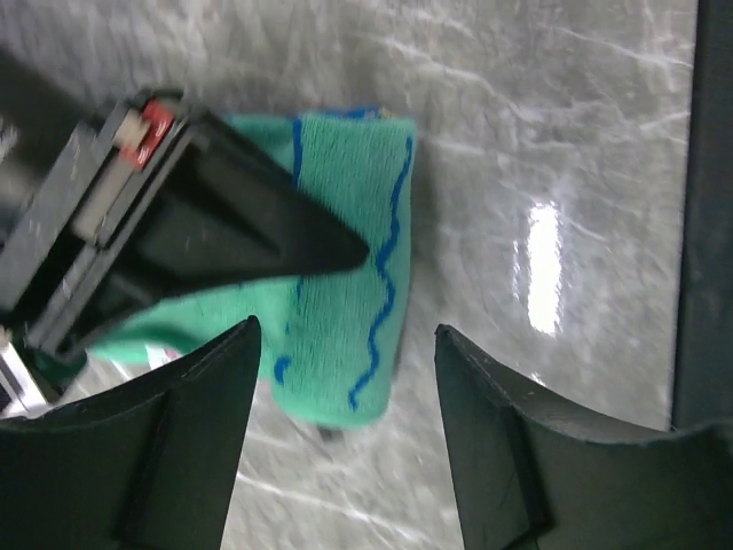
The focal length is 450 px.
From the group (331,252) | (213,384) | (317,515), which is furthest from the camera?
(317,515)

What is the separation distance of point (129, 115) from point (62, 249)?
0.172 ft

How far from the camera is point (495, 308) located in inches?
8.18

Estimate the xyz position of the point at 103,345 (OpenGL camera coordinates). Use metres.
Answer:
(-0.140, -0.036, -0.238)

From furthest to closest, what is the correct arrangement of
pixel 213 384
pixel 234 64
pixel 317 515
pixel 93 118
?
pixel 317 515
pixel 234 64
pixel 93 118
pixel 213 384

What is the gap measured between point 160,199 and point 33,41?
5.53 inches

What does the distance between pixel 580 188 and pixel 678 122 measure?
0.145 feet

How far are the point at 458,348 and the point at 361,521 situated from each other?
17.6 centimetres

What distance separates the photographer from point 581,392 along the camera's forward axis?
211 mm

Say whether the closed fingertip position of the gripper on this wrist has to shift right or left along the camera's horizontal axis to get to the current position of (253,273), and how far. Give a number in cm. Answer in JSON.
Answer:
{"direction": "left", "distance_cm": 3.7}

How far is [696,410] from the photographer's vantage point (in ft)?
0.67

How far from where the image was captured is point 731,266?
187 mm

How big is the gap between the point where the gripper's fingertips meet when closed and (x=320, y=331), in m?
0.04

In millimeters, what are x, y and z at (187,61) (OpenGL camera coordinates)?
(-82, 99, -204)

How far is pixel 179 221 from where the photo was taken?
6.18 inches

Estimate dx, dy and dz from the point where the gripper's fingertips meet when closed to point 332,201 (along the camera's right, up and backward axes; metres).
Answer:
(-0.006, 0.047, -0.022)

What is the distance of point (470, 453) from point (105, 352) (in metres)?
0.22

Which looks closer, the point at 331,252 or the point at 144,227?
the point at 144,227

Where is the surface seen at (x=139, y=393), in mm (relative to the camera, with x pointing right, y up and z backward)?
(-43, -22, -85)

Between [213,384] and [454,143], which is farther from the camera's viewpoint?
[454,143]

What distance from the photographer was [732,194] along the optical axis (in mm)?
181

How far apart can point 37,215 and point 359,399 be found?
132mm

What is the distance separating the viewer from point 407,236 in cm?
18.3

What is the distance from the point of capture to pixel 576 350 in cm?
20.6

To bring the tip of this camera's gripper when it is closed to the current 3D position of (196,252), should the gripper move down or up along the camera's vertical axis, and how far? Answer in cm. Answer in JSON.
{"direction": "up", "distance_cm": 2.7}

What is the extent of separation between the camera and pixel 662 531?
41mm

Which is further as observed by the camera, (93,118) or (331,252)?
(331,252)
